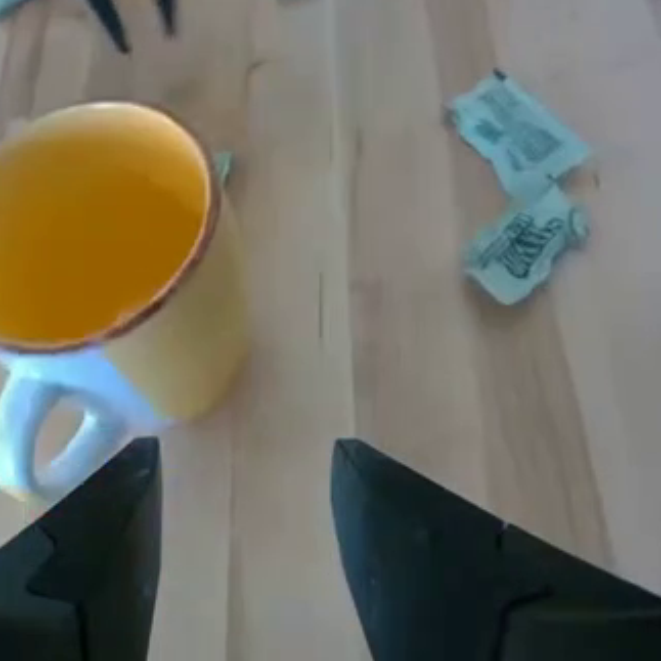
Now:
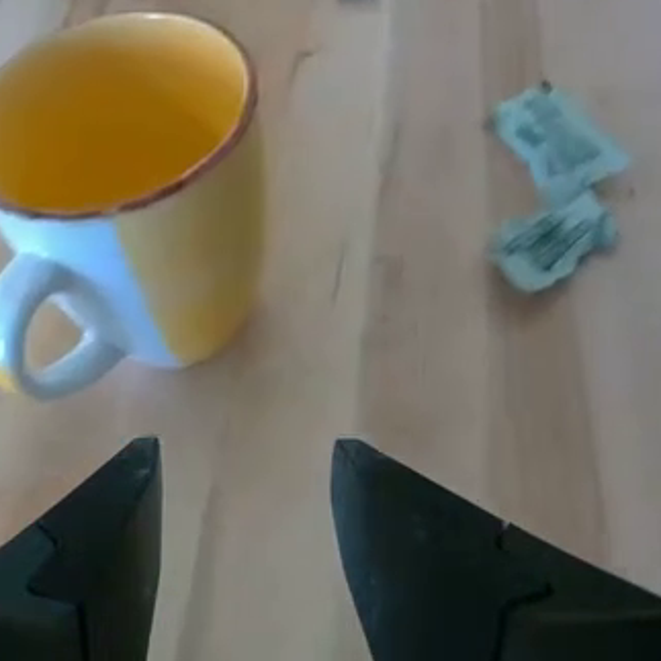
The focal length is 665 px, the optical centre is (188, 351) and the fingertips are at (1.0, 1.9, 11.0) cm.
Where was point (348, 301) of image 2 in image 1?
[335, 336]
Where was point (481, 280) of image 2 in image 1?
[460, 293]
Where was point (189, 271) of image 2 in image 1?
[178, 362]
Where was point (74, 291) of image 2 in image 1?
[70, 396]
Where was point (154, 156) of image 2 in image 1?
[129, 246]
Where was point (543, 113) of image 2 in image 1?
[500, 106]
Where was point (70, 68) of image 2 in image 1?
[32, 172]
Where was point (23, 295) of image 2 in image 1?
[25, 420]
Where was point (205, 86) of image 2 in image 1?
[166, 164]
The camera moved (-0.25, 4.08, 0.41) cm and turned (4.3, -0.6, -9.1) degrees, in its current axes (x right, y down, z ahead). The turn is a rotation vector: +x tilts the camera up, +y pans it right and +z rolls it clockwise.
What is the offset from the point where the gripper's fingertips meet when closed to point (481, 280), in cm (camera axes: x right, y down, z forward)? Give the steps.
Match in image 1: (460, 293)
Lens distortion: small
Without the rotation = (460, 293) rotated by (-4.3, 0.6, 9.1) degrees = (470, 387)
Disparity in y = 387 - 280 = 107 px
Pixels from centre = 387 - 351 = 36 px
Depth = (focal length · move down - pixels from centre · move ahead) / disparity = (665 · 4.08 - 36 · 0.41) / 107 = (2713.2 - 14.76) / 107 = 2698.44 / 107 = 25.2 cm
Right of the camera = (x - centre x) · depth / focal length = (481 - 188) · 25.2 / 665 = 11.1 cm
Down from the camera = (y - centre y) · depth / focal length = (280 - 351) · 25.2 / 665 = -2.7 cm
Offset = (right, down, depth) - fingertips = (11.1, -2.7, 25.2) - (1.0, 1.9, 11.0) = (10.1, -4.6, 14.2) cm
Between the fingers? no
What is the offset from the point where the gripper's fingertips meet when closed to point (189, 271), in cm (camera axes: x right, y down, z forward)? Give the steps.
Match in image 1: (178, 362)
Lens distortion: small
Without the rotation = (178, 362) rotated by (-4.3, 0.6, 9.1) degrees = (179, 411)
Disparity in y = 411 - 271 = 140 px
Pixels from centre = 411 - 351 = 60 px
Depth = (focal length · move down - pixels from centre · move ahead) / disparity = (665 · 4.08 - 60 · 0.41) / 140 = (2713.2 - 24.6) / 140 = 2688.6 / 140 = 19.2 cm
Right of the camera = (x - centre x) · depth / focal length = (189 - 188) · 19.2 / 665 = 0.0 cm
Down from the camera = (y - centre y) · depth / focal length = (271 - 351) · 19.2 / 665 = -2.3 cm
Offset = (right, down, depth) - fingertips = (0.0, -2.3, 19.2) - (1.0, 1.9, 11.0) = (-1.0, -4.2, 8.2) cm
Between the fingers? no
